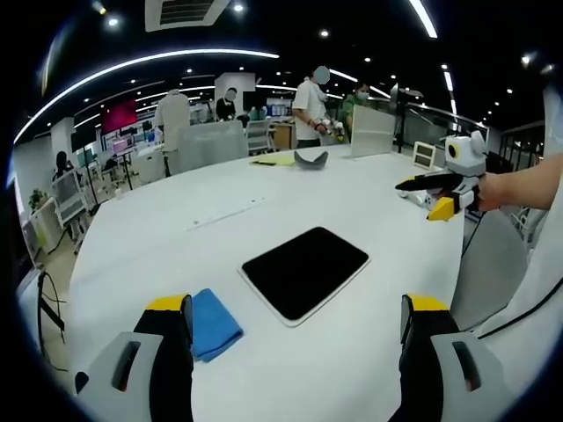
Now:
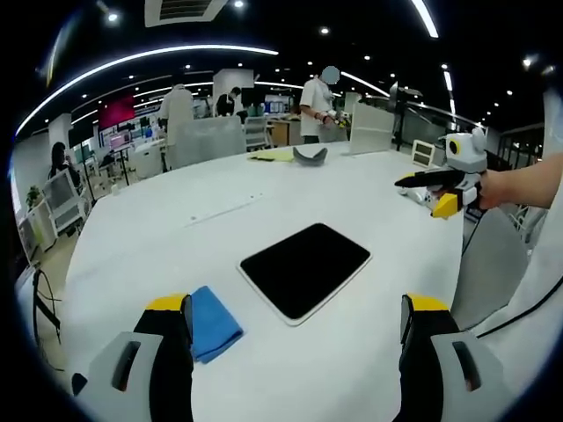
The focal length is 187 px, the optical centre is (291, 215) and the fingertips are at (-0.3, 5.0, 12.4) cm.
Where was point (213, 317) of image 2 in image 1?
[214, 317]
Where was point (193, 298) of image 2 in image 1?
[193, 298]
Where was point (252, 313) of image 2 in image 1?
[252, 314]
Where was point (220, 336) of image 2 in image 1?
[220, 336]
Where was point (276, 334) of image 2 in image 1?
[276, 335]
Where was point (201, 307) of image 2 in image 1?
[202, 308]
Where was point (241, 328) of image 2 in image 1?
[241, 328]
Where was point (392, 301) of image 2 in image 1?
[392, 303]
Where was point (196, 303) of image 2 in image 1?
[197, 304]
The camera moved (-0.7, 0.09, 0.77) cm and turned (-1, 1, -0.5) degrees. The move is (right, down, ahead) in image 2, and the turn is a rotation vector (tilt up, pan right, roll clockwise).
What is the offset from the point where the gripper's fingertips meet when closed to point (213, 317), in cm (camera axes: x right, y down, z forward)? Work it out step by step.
Match in image 1: (214, 317)
Lens distortion: too large to triangulate
Estimated depth ~ 22.4 cm
Right of the camera ~ -11.3 cm
Down from the camera ~ 14.9 cm
Offset = (right, down, depth) - fingertips = (-11.3, 14.9, 22.4) - (-0.3, 5.0, 12.4) = (-11.0, 9.9, 10.0) cm
Would closing now pinch that exact spot? no
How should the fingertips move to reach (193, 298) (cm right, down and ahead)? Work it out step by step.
Match in image 1: (193, 298)
Lens distortion: too large to triangulate
Estimated depth ~ 24.6 cm
Right of the camera ~ -15.7 cm
Down from the camera ~ 13.3 cm
Offset = (right, down, depth) - fingertips = (-15.7, 13.3, 24.6) - (-0.3, 5.0, 12.4) = (-15.4, 8.3, 12.2) cm
Would closing now pinch that exact spot? no
